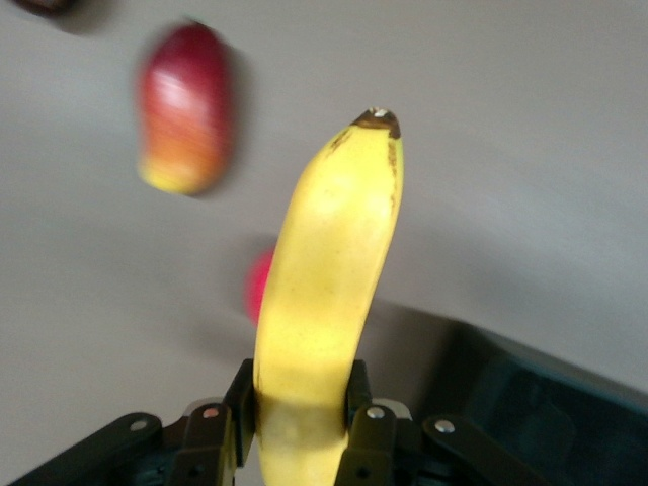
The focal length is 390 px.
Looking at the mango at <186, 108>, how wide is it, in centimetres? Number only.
6.6
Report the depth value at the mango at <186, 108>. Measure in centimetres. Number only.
26.5
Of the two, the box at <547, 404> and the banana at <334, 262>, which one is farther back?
box
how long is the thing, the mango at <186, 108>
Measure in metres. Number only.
0.117
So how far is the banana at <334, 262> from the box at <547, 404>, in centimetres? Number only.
34.3
